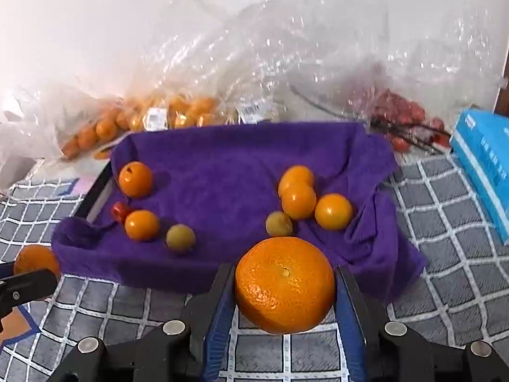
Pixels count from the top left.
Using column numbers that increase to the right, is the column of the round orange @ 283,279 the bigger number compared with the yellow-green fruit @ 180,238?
Yes
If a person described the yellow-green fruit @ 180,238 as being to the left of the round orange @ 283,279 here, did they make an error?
No
